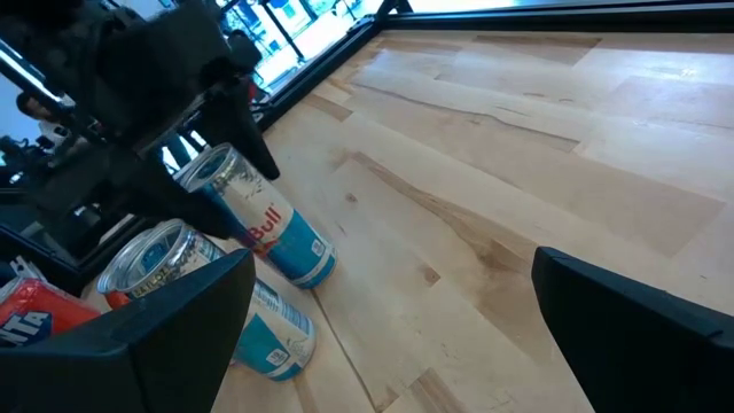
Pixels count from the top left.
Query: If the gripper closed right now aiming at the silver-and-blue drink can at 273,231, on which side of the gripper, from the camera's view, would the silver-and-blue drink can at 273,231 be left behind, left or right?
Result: Left.
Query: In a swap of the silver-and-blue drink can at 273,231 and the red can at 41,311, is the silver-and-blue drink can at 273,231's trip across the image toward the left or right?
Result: Left.
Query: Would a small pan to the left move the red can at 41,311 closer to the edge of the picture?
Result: No.
